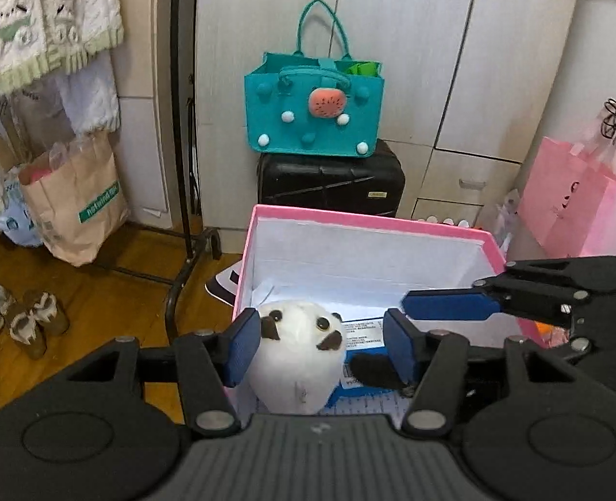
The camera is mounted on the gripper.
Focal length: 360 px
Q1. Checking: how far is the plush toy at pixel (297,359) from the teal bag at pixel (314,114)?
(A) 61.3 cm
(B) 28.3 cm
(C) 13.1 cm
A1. A

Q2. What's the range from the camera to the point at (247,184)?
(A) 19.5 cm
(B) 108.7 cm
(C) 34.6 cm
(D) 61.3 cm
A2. B

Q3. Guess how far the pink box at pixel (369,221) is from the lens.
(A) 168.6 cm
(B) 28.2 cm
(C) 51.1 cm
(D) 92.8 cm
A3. B

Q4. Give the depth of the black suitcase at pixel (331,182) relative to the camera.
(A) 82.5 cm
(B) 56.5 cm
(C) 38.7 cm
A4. A

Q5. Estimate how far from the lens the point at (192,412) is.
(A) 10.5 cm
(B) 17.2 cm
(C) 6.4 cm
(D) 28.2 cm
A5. C

